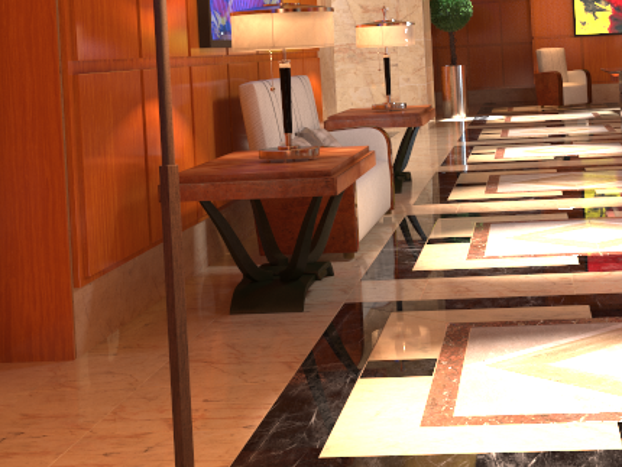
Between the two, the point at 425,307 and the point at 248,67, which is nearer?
the point at 425,307

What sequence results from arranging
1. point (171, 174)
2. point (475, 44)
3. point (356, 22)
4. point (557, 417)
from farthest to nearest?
1. point (475, 44)
2. point (356, 22)
3. point (557, 417)
4. point (171, 174)

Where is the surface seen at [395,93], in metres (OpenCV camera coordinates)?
(1.11, -1.84, 16.83)

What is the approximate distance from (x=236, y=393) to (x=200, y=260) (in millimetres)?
2468

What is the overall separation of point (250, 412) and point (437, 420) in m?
0.59

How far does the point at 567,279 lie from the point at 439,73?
18.1 metres

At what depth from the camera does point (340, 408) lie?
13.0 ft

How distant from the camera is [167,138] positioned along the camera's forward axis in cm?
295

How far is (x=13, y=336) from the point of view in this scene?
4897 millimetres

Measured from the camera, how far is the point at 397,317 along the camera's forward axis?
17.1 feet

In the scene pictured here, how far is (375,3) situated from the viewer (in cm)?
1671

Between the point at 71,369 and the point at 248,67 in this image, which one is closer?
the point at 71,369

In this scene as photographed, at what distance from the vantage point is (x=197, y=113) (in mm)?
6452

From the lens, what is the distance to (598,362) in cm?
427

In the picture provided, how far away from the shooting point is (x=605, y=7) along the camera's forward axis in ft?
67.8

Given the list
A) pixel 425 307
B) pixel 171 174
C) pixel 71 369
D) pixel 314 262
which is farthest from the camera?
pixel 314 262

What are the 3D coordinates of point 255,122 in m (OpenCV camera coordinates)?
(-0.29, -0.58, 6.71)

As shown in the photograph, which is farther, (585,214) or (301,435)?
(585,214)

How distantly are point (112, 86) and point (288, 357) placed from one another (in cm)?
135

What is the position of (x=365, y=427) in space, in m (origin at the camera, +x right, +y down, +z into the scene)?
(0.16, 0.55, 3.76)

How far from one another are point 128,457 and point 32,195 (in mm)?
1468

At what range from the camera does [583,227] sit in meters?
7.26

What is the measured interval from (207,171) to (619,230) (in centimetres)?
272
